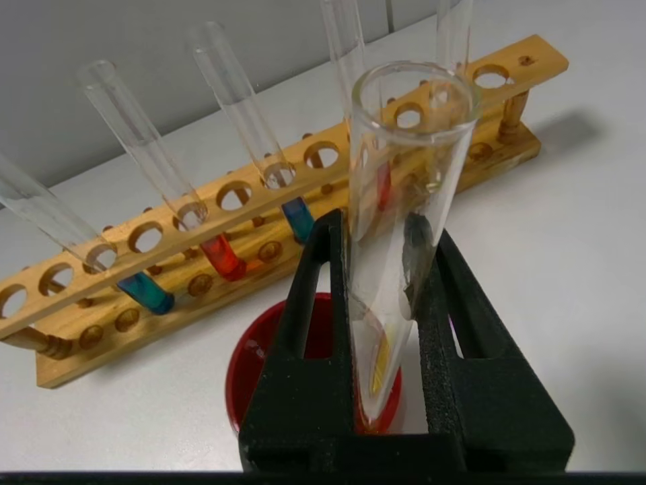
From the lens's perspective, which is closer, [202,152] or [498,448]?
[498,448]

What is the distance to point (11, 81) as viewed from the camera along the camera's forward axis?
0.38m

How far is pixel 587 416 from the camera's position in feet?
0.80

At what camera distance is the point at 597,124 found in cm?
34.4

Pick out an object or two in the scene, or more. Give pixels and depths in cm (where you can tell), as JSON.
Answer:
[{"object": "blue tube", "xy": [145, 292], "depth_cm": 30.3}, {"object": "nearly drained yellow test tube", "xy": [400, 202]}, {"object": "red cup", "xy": [248, 376]}]

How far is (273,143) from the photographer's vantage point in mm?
242

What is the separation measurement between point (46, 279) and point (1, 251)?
205mm

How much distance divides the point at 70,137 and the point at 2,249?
0.13m

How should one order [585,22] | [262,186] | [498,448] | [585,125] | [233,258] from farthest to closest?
[585,22] > [585,125] > [233,258] > [262,186] > [498,448]

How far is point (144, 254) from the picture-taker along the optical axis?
0.26 m

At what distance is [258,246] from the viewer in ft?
1.11

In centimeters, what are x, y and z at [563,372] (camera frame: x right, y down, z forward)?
(14.7, 7.9, 25.8)

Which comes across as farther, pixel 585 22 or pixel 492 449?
pixel 585 22

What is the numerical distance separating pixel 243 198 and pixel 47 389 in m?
0.21

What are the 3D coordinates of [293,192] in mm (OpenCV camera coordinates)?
(-18, -30, 263)

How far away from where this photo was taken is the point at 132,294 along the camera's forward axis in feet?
0.98

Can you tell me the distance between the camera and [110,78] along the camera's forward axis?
183 mm

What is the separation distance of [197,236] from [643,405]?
27.6 centimetres
